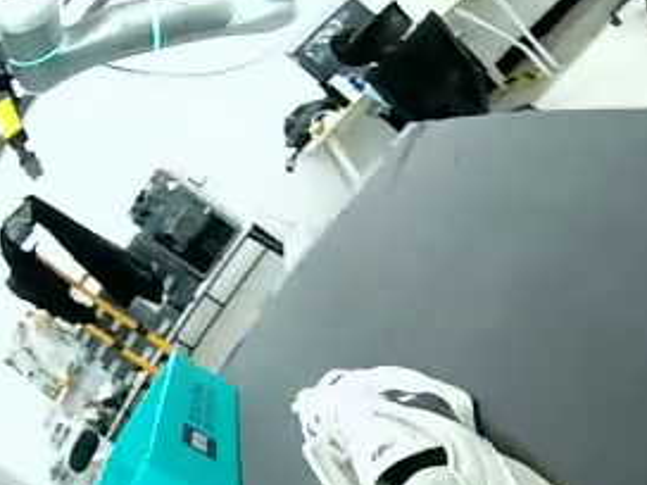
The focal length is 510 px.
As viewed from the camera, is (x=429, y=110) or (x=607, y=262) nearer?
(x=607, y=262)

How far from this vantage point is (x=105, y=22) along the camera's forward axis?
2.266ft

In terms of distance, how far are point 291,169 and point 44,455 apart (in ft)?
9.023

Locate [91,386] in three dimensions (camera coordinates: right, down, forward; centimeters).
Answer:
(-175.3, 96.4, 334.0)

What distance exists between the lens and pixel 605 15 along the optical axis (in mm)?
2805

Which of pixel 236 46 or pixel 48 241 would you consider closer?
pixel 48 241

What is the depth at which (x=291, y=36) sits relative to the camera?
3.141m

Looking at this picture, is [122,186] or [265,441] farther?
[122,186]

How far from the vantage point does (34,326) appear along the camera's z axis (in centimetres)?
324.6

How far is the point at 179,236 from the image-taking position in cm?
286.3

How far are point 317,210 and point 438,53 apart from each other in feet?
5.187

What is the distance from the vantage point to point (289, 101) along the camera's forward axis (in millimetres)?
3228

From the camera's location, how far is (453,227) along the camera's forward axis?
61.1 cm

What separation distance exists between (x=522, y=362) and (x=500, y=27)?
11.158 feet

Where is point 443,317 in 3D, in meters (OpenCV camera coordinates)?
(0.120, 0.074, 0.488)

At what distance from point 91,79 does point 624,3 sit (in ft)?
11.199

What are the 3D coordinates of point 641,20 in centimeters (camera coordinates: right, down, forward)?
(176.4, -143.8, 235.4)

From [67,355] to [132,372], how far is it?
0.730 meters

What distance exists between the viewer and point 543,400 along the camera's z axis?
307mm

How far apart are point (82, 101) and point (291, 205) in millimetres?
1633

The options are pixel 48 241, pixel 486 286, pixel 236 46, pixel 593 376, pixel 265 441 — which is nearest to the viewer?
pixel 593 376

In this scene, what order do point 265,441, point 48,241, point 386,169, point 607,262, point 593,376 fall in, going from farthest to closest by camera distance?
point 48,241 → point 386,169 → point 265,441 → point 607,262 → point 593,376

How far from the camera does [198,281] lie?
2.895 meters
